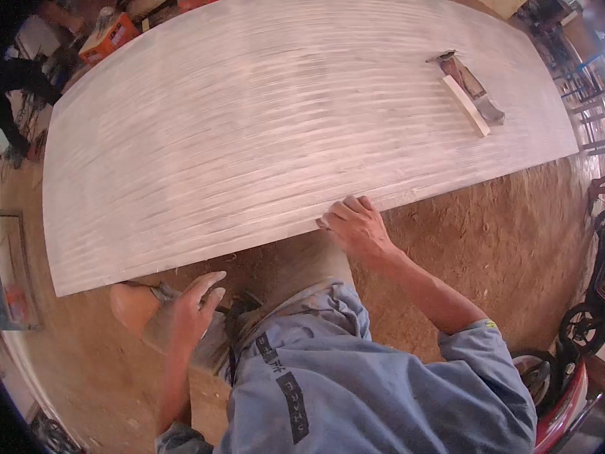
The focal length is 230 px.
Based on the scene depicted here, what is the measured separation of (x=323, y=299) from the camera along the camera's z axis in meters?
0.465

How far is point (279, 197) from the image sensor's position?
0.433 m

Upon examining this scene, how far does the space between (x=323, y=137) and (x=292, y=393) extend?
440 millimetres

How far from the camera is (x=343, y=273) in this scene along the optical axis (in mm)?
531

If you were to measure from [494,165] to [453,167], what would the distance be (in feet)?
0.534

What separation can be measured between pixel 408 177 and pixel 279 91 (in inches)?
12.88

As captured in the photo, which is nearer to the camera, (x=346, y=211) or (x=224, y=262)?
(x=346, y=211)

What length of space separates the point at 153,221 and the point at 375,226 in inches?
17.13

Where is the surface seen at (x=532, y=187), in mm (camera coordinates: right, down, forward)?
(1277, -214, 794)

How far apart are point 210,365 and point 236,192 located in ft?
1.258

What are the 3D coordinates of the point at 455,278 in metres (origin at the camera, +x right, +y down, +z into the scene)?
(0.623, 0.219, 0.784)

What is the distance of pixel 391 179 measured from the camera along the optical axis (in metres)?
0.434

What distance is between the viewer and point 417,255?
2.534ft

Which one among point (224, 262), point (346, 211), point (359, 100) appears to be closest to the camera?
point (346, 211)

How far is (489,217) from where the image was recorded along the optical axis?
0.785 meters

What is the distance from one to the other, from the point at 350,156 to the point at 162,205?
0.394m

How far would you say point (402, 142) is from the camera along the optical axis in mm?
434

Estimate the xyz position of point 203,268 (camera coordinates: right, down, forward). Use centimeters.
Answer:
(-34.4, 14.4, 74.4)

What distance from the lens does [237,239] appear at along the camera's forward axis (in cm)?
43.2

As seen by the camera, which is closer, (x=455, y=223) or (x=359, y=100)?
(x=359, y=100)

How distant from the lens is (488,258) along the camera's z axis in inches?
30.91

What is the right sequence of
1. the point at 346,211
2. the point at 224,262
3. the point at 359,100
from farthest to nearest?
the point at 224,262, the point at 359,100, the point at 346,211
